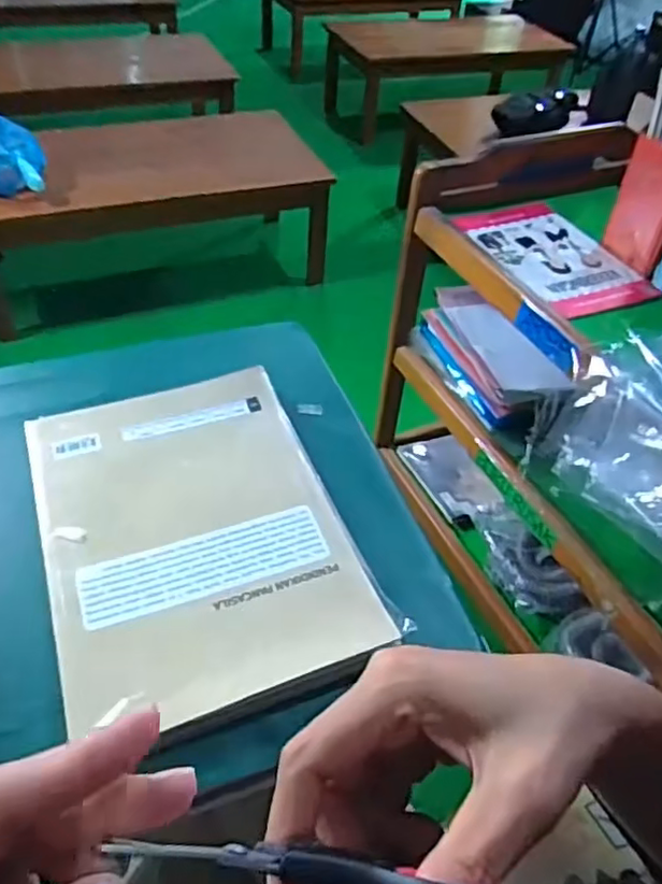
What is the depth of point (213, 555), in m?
0.486
